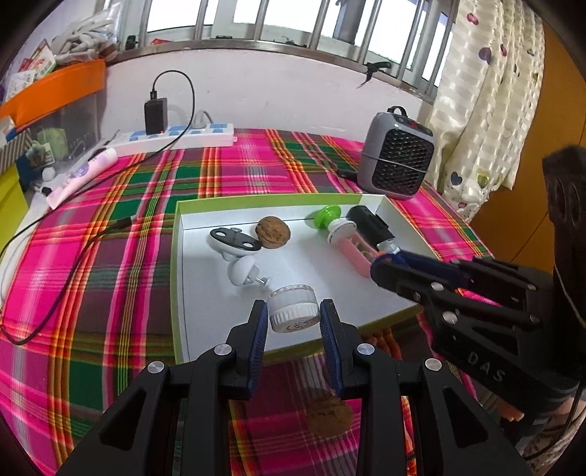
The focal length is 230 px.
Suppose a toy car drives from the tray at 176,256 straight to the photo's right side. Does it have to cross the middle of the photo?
Yes.
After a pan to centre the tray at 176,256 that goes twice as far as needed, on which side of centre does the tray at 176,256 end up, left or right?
Right.
